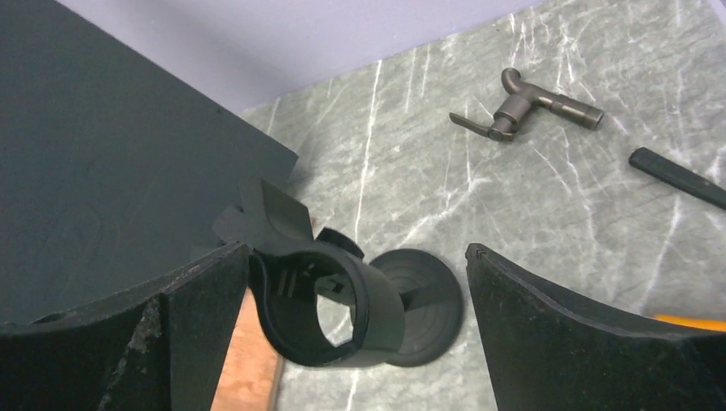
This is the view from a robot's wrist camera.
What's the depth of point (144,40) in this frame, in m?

0.419 metres

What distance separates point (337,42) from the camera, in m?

0.445 metres

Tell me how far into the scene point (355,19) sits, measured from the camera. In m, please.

0.418 metres

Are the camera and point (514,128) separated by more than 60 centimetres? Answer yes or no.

no

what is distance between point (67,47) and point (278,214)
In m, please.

0.262 metres

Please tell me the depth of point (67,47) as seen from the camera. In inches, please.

11.3 inches

